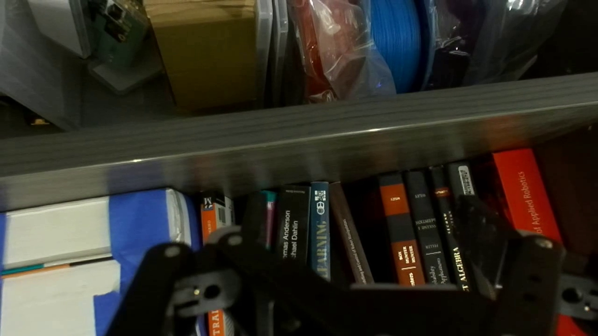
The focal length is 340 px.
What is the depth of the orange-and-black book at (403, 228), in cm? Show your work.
Physical size ≈ 2.8 cm
Edge pixels: (388, 232), (412, 227)
Apparent size = √((412 - 388)² + (232 - 227)²) = 25 px
Distance = focal length × physical size / apparent size = 340 × 2.8 / 25 = 38.1 cm
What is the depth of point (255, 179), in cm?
32.2
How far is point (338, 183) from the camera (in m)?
0.412
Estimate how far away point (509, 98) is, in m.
0.240
